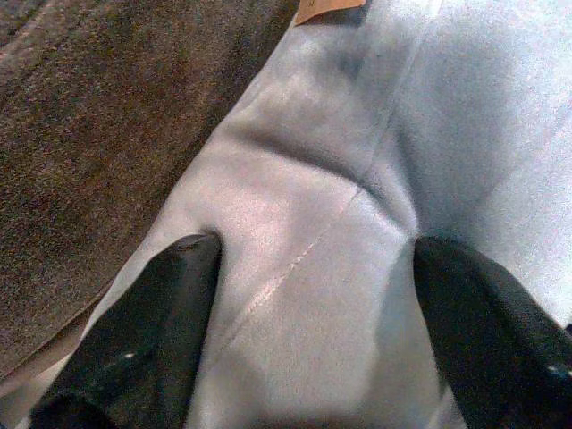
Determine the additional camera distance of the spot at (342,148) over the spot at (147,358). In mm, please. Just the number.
40
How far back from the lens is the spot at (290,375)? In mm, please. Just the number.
93
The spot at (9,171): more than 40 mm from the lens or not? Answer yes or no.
yes
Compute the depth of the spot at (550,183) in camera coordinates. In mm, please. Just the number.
92
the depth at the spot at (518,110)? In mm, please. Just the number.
91
